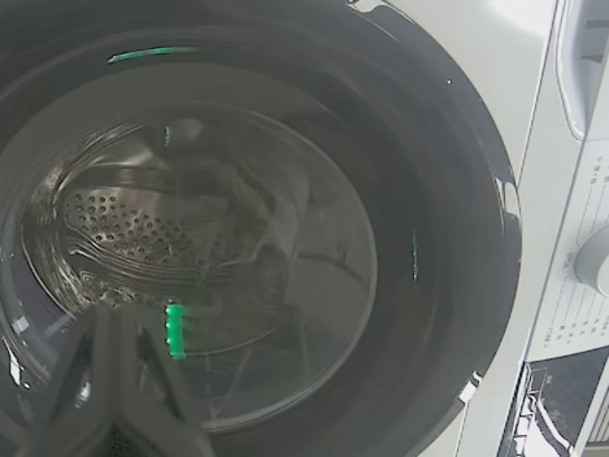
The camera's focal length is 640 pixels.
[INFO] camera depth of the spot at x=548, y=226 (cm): 52.5
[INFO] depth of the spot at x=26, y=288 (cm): 50.1
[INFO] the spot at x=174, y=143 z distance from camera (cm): 47.7
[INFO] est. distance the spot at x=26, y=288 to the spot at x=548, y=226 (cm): 40.4
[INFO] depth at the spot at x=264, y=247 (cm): 52.9
